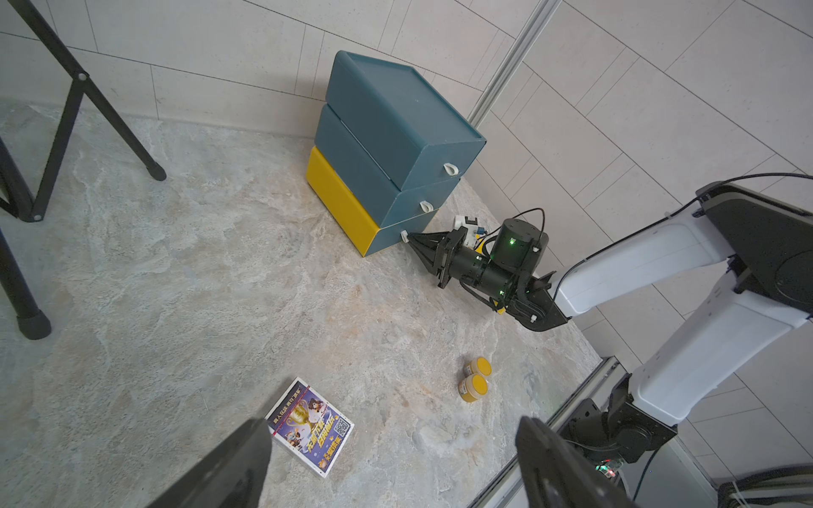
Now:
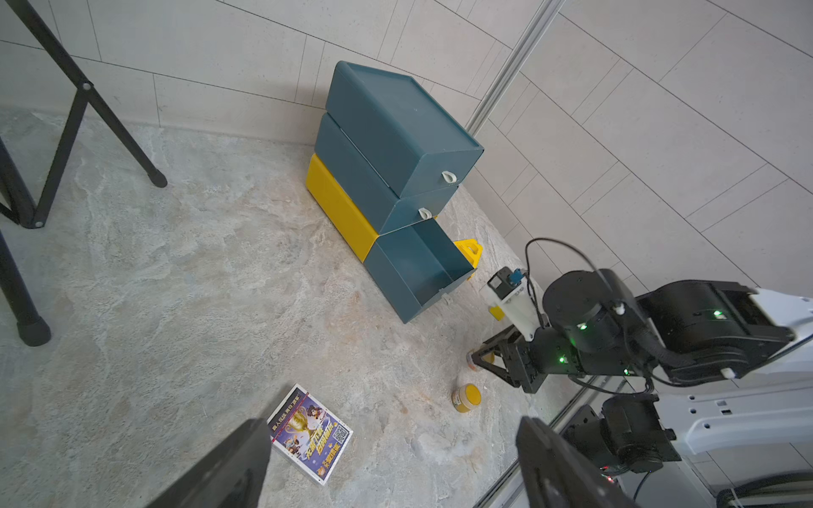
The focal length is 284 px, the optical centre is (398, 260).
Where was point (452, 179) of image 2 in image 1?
[454, 171]
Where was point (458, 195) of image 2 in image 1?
[459, 188]
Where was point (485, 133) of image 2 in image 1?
[487, 125]
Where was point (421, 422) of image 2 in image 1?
[422, 415]
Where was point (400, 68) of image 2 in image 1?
[401, 59]
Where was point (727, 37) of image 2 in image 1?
[737, 24]
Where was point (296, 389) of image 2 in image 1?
[297, 382]
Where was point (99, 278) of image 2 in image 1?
[98, 271]
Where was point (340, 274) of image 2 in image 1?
[341, 268]
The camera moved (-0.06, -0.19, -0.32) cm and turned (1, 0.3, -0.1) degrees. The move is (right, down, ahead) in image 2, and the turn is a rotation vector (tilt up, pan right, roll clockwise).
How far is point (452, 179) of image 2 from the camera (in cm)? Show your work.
Same point in image 1: (454, 171)
Lens distortion: small
Without the rotation = (454, 171) rotated by (-1, -0.3, 0.1) degrees = (452, 177)
Disparity in y = 177 − 179 = -2 px, too small to triangulate
Estimated depth ≈ 46.7 cm
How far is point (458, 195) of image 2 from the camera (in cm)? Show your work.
Same point in image 1: (459, 188)
Lens distortion: small
Without the rotation = (459, 188) rotated by (-1, -0.3, 0.1) degrees = (457, 193)
Disparity in y = 193 − 195 = -2 px, too small to triangulate
Estimated depth ≈ 80.7 cm
